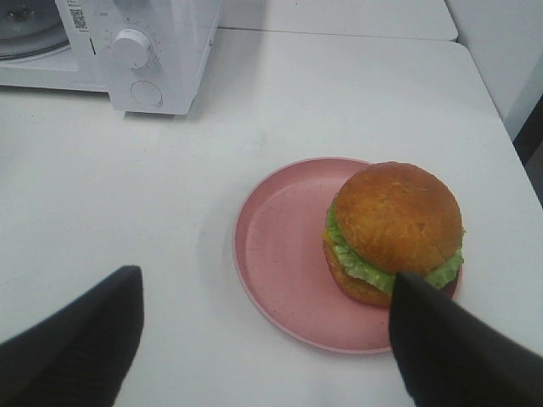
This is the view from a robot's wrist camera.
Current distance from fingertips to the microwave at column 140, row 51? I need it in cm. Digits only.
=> 38
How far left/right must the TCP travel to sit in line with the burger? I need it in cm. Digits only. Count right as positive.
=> 10
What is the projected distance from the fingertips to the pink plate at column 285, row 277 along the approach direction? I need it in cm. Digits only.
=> 23
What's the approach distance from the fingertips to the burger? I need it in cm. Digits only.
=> 19
